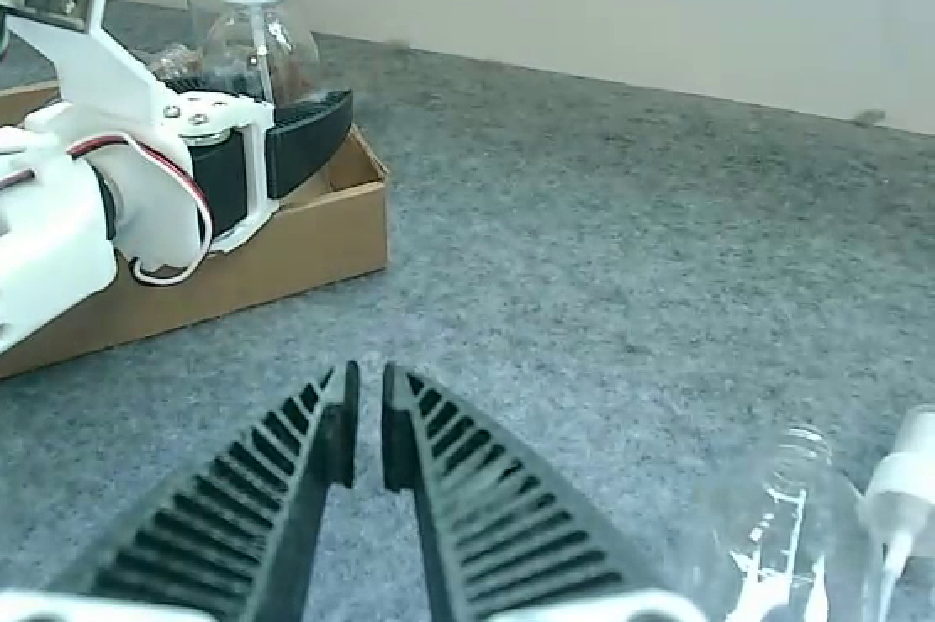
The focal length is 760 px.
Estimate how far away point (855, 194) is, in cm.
33.8
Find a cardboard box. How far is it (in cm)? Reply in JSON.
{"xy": [323, 237], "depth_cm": 28.2}
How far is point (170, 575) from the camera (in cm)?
8.3
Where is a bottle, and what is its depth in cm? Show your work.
Pixel: (776, 557)
Opposite edges: (688, 531), (865, 531)
Span in the image = 865 - 688 = 177 px
Actual span ~ 4.9 cm
Depth = focal length * actual span / span in the image = 760 * 4.9 / 177 = 21.0 cm
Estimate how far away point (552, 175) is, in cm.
35.8
